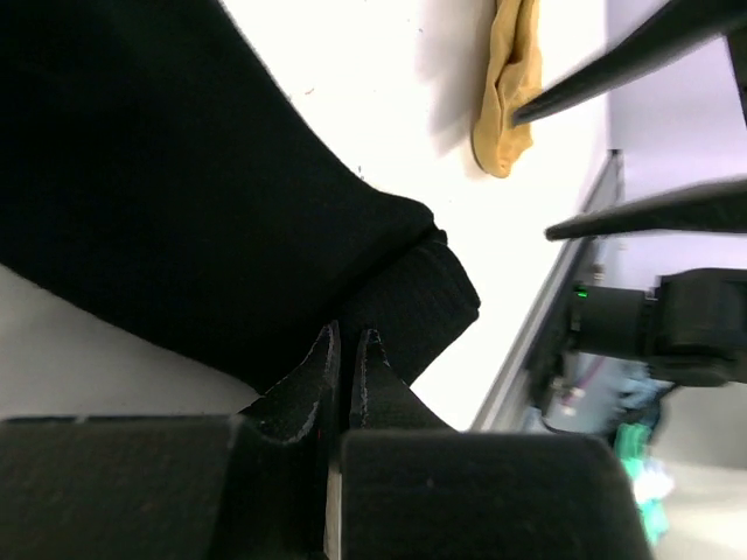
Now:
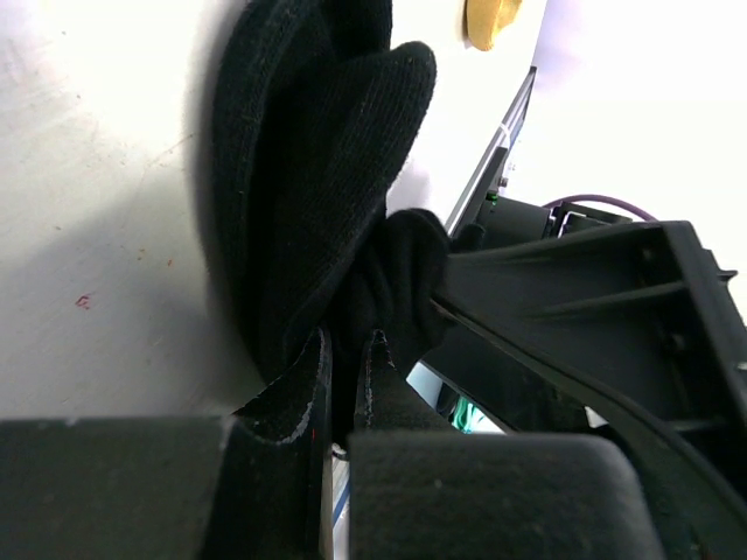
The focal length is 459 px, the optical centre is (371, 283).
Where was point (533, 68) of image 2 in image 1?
[615, 151]
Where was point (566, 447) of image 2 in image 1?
on the gripper
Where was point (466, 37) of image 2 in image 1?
[480, 169]
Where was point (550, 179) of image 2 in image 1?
[668, 251]
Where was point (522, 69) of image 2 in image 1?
[594, 159]
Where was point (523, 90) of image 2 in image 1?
[606, 175]
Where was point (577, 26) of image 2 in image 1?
[649, 104]
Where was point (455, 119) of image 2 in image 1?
[499, 234]
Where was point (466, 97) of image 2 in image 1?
[508, 212]
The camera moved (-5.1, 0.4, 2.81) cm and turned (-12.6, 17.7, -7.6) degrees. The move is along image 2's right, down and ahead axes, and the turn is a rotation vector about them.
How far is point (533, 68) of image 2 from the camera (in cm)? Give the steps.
Match in image 1: (615, 151)
Lens distortion: small
With the camera's turn undone = (615, 151) rotated by (12.6, -17.7, 7.6) degrees = (487, 79)
Parallax in x = 487 - 533 = -46 px
Pixels from centre = 487 - 371 = 116 px
Depth = (focal length * move right - pixels from centre * move ahead) / parallax = (459 * (-5.1) - 116 * 2.81) / (-46) = (-2340.9 - 325.96) / (-46) = -2666.86 / (-46) = 58.0 cm
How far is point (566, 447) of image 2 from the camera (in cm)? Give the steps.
Match in image 1: it moves with the camera, so can't triangulate
Estimated depth: about 3.3 cm
